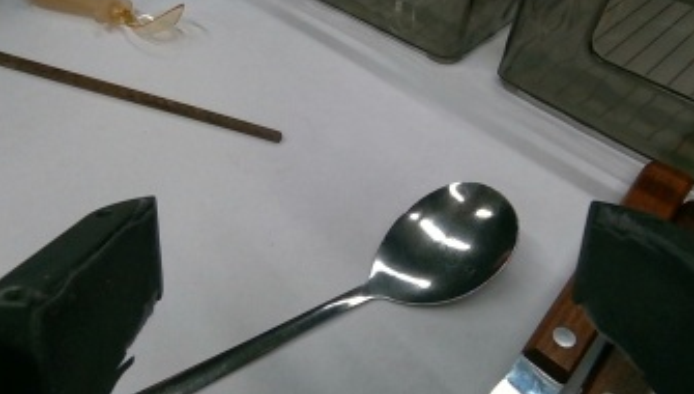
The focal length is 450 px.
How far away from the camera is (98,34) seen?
25.5cm

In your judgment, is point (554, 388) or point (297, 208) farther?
point (297, 208)

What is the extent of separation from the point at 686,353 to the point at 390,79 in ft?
0.574

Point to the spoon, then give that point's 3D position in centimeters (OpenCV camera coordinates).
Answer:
(446, 243), at (3.2, 1.5, 14.8)

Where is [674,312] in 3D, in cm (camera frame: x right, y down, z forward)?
(4.8, 1.7, 7.0)

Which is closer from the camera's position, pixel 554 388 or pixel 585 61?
pixel 554 388

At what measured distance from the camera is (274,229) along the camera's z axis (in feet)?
0.548

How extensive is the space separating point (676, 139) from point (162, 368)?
0.643 ft

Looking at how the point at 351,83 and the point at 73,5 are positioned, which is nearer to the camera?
the point at 351,83

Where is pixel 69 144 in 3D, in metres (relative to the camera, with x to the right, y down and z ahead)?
(-0.127, -0.024, 0.197)

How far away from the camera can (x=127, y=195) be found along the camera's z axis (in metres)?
0.177

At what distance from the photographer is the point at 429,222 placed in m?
0.151

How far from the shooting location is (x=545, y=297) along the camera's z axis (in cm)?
15.1

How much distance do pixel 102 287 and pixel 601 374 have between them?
0.127 metres

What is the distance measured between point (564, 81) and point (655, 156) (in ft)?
0.147

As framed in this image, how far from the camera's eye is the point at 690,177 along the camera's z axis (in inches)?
6.68

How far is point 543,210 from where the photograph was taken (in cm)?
17.2

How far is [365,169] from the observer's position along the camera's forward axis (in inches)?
7.30
